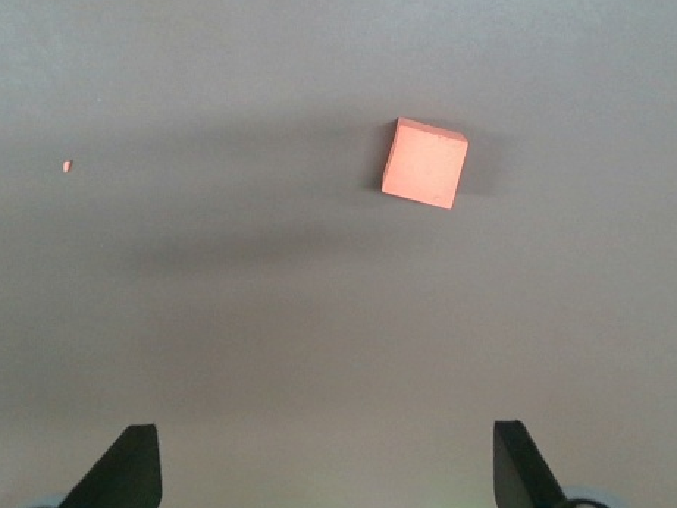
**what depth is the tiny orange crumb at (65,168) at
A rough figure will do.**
57 centimeters

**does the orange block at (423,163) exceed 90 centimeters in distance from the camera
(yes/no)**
no

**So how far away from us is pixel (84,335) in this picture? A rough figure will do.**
63 centimeters

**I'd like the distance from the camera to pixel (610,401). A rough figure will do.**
61 centimeters

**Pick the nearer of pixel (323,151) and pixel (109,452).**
pixel (109,452)

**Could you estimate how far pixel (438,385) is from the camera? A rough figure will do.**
62 centimeters

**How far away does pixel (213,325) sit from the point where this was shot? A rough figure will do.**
62 centimeters

